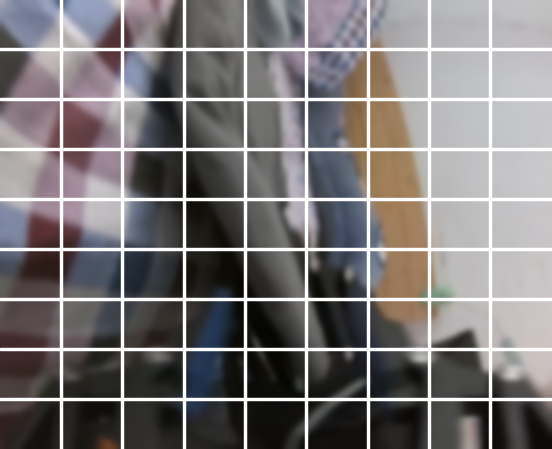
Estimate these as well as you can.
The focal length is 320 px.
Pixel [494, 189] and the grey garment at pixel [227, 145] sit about 1347 millimeters from each other.
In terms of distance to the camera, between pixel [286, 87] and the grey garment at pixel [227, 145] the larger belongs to pixel [286, 87].
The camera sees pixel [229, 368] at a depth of 161 millimeters.
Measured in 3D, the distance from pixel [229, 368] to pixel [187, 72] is 159 millimeters.
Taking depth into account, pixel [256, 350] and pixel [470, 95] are 1568 millimeters apart.
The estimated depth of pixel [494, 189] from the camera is 1100 millimeters.
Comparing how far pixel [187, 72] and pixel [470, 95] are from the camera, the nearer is pixel [187, 72].
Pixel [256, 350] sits 161 millimeters from the camera.
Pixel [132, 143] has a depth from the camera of 139 millimeters.
